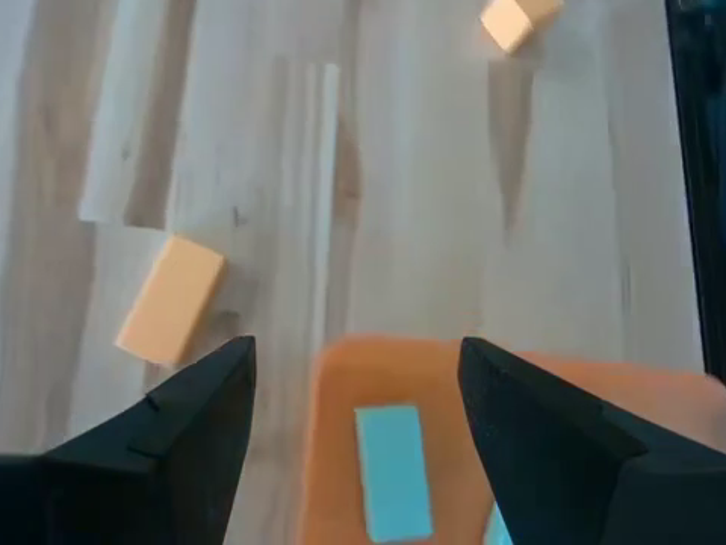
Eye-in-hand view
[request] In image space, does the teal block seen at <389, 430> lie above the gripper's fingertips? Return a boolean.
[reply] False.
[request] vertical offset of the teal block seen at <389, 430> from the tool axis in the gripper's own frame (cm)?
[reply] 9.7 centimeters down.
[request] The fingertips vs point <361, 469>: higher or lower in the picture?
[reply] Higher.
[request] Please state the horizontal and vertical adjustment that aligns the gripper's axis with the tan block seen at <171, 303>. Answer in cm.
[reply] 8.4 centimeters to the left / 3.8 centimeters down.
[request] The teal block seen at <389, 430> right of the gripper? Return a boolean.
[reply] True
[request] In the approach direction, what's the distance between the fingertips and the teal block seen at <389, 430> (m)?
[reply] 0.103 meters.
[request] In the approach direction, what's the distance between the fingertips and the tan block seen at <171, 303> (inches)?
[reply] 4.9 inches.
